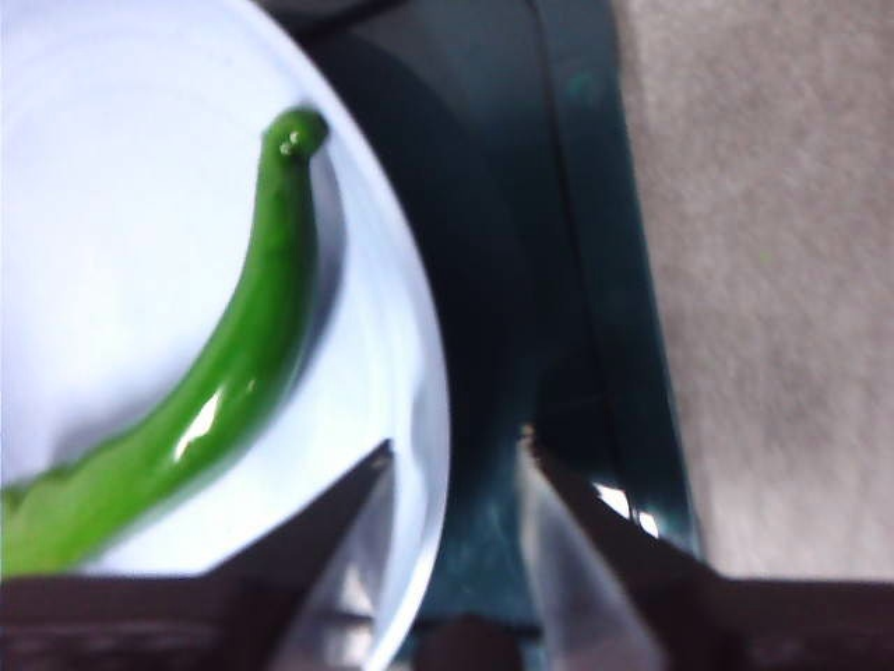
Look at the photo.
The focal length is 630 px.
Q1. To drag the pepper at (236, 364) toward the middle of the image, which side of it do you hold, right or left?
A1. right

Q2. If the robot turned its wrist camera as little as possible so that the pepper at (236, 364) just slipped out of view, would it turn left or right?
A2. right

